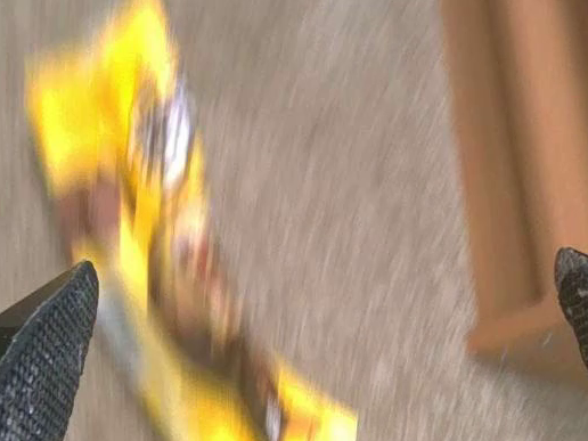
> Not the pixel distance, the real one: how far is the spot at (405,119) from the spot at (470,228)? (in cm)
About 7.4 cm
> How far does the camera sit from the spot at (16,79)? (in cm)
About 23.9 cm
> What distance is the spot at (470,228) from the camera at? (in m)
About 0.391 m
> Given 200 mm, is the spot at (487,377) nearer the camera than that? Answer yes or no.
No
